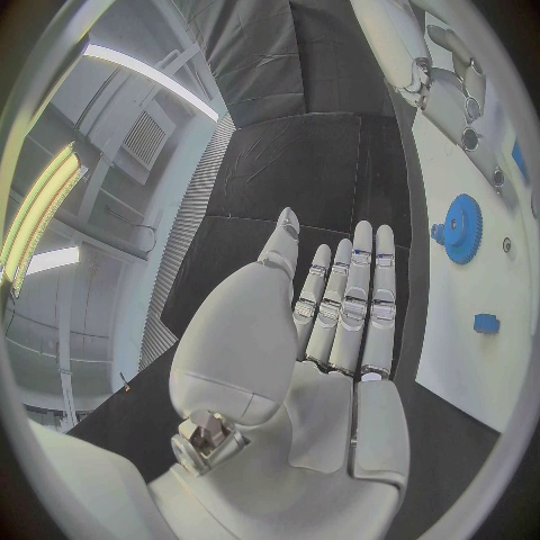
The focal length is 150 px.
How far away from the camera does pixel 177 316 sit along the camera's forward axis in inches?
34.79

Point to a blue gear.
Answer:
[459,228]

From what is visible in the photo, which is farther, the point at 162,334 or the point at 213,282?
the point at 162,334

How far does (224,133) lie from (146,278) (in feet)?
4.73

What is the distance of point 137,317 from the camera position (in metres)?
1.19

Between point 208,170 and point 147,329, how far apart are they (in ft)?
4.38

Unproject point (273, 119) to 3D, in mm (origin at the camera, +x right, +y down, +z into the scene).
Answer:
(13, -1004, 1016)

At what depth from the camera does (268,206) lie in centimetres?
84.9

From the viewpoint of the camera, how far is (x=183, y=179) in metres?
1.36

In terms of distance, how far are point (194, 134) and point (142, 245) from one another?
125.5 cm

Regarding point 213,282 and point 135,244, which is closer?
point 213,282

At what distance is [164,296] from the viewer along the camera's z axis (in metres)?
1.10

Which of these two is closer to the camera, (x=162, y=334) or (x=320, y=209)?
(x=320, y=209)

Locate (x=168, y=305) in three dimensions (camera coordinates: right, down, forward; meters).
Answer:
(-0.752, 0.192, 0.942)

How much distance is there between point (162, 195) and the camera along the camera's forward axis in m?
1.38

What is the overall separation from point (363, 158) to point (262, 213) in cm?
65.4

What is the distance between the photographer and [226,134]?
126.6 centimetres

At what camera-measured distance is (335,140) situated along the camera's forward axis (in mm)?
776
